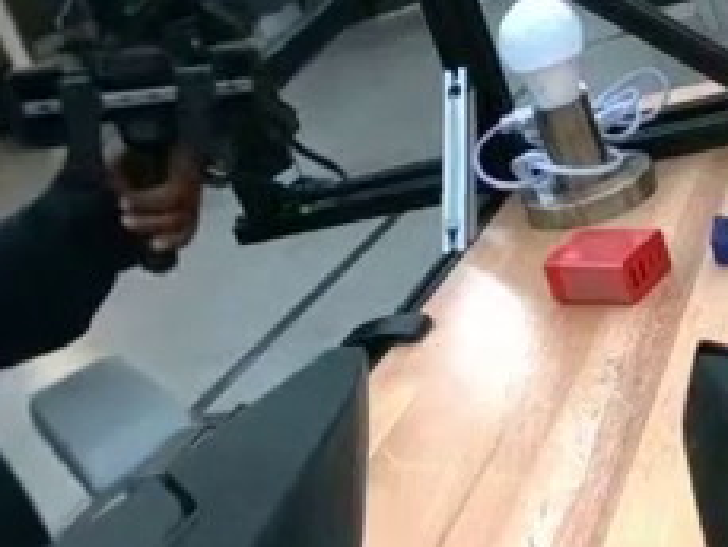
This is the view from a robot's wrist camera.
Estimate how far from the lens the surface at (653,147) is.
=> Close to 0.749 meters.
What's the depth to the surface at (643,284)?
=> 0.562 meters or so.
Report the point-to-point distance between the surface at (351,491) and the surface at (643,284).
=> Estimated: 0.494 meters.
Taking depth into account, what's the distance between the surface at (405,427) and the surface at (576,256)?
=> approx 0.141 meters
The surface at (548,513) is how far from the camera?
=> 0.419 meters from the camera.
